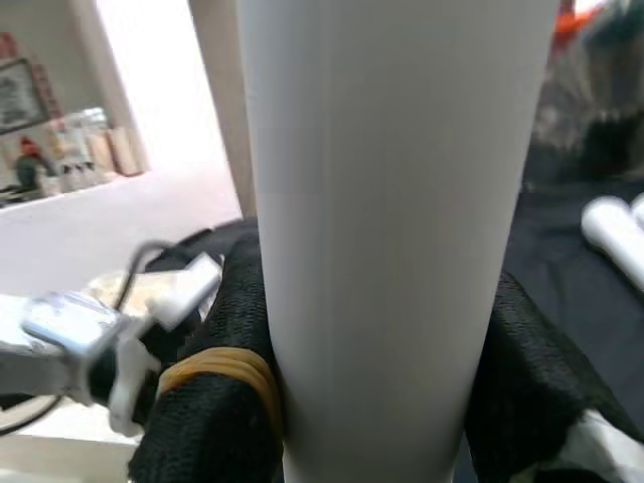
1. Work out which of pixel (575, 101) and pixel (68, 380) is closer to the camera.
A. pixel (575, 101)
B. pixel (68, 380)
B
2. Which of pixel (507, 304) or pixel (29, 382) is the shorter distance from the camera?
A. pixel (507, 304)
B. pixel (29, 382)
A
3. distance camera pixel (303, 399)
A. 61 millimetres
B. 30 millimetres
A
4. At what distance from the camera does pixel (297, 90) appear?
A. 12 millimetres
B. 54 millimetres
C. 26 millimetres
B
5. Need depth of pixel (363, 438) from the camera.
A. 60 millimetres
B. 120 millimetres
A
